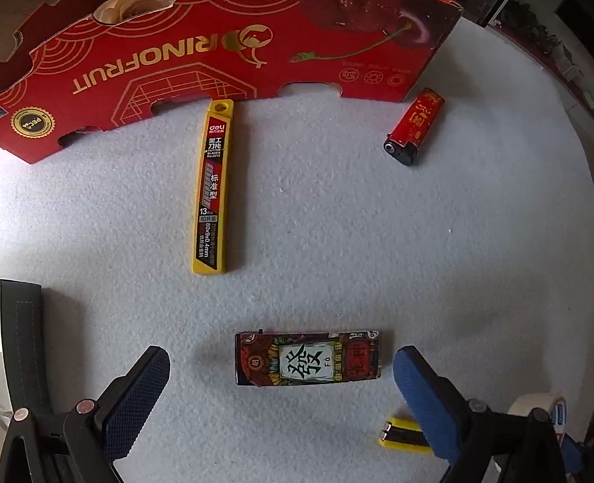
Question: If you measured straight from pixel 83,186 to pixel 328,419 with a ruler, what would you get?
A) 19 cm
B) 13 cm
Answer: A

Question: Estimate depth: pixel 177,110.
A) 14 cm
B) 6 cm
Answer: A

Question: I want to know how far pixel 140,319 is from the camera.
A) 11 cm
B) 7 cm
Answer: A

Question: How far is pixel 83,186 from me, looking through this camera?
A) 6 cm
B) 13 cm
C) 2 cm
D) 3 cm
Answer: B

Question: What's the camera's distance to pixel 448,399?
A) 7 cm
B) 4 cm
Answer: A

Question: distance pixel 448,399 and pixel 110,270
A) 9 cm
B) 16 cm
Answer: B

Question: Less than 25 cm between the lens and pixel 110,270?
A) Yes
B) No
Answer: A

Question: Pixel 296,196 and pixel 177,110: distance?
A) 23 cm
B) 10 cm
C) 15 cm
Answer: B

